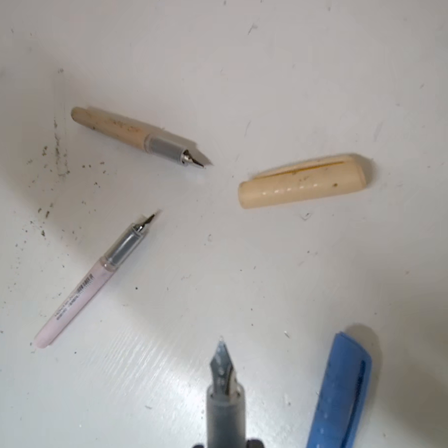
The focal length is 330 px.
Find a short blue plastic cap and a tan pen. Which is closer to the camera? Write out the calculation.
Short blue plastic cap: at (343, 394), depth ≈ 13.6 cm
Tan pen: at (98, 120), depth ≈ 22.1 cm
Comparison: 13.6 < 22.1
Closer: short blue plastic cap
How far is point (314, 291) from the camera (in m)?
0.16
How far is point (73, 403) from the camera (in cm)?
21.8
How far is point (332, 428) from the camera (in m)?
0.14
